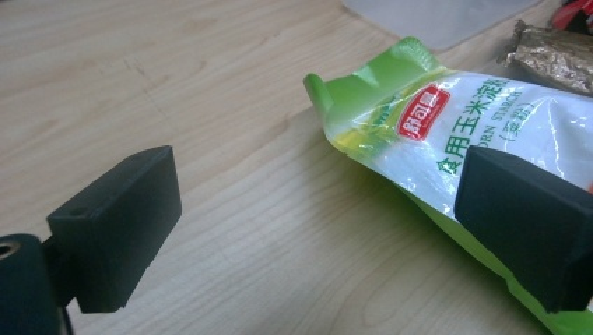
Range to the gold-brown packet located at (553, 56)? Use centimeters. 21.6 cm
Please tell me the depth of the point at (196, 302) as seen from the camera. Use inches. 5.4 in
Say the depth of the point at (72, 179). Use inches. 7.1 in
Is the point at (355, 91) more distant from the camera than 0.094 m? yes
